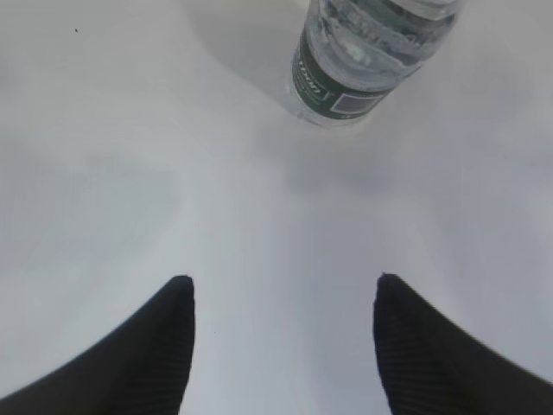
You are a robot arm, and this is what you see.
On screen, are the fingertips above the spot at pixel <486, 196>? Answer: no
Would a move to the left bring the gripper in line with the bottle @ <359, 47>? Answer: no
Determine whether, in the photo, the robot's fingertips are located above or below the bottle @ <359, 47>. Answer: below
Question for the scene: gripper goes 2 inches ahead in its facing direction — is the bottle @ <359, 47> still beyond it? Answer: yes
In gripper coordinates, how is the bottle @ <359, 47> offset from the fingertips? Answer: right: 1.2 inches; up: 2.6 inches; forward: 3.0 inches
